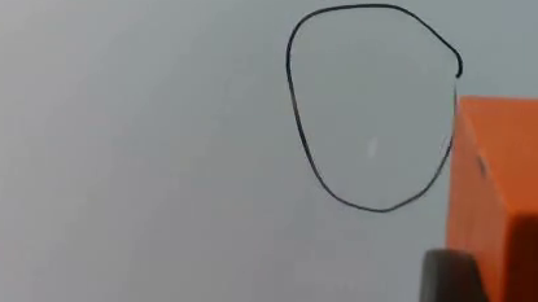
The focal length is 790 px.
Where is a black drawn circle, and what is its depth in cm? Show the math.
Pixel: (368, 105)
Opposite edges: (354, 208), (382, 3)
Size in the image = sqrt((382 - 354)**2 + (208 - 3)**2) = 207 px
Real size ~ 10.8 cm
Distance = focal length * real size / size in the image = 790 * 10.8 / 207 = 41.2 cm
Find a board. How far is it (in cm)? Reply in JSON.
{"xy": [180, 153], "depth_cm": 38.1}
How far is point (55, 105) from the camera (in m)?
0.383
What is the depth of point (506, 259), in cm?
8.8
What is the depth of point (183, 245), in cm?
36.9
